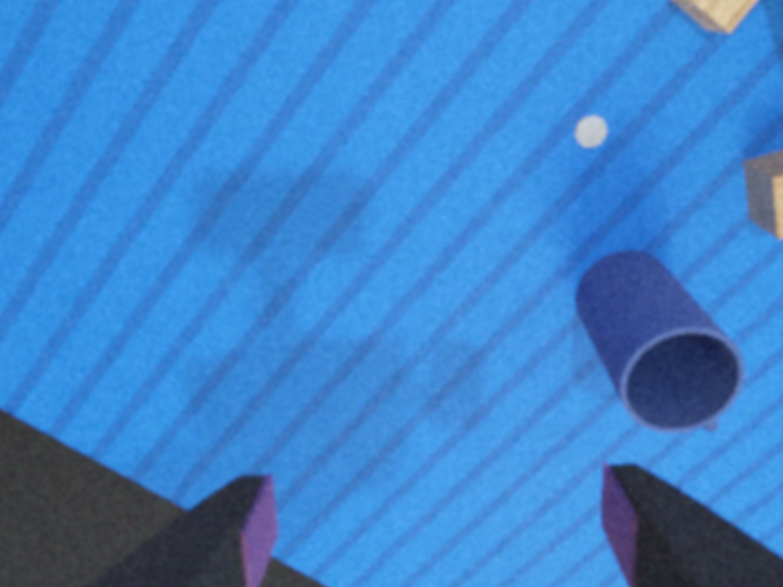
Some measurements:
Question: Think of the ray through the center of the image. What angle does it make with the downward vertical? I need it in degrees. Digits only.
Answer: 25

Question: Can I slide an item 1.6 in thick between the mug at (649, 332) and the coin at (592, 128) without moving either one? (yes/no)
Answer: Yes.

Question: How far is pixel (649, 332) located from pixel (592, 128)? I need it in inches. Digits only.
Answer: 5.3

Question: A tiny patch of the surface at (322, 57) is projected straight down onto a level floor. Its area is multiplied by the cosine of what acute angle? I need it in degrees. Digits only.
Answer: 0

